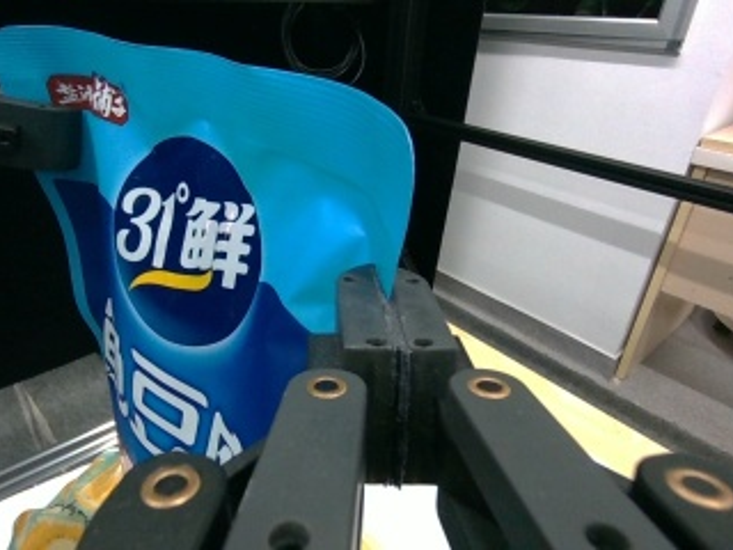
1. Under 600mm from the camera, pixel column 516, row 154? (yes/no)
No.
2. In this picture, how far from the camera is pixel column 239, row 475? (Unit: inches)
It's roughly 2.4in from the lens.
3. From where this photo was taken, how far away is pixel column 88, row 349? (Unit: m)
Roughly 1.321m from the viewpoint.
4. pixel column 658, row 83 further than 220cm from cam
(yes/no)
No.
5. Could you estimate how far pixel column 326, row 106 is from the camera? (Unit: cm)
Roughly 10.3cm from the viewpoint.
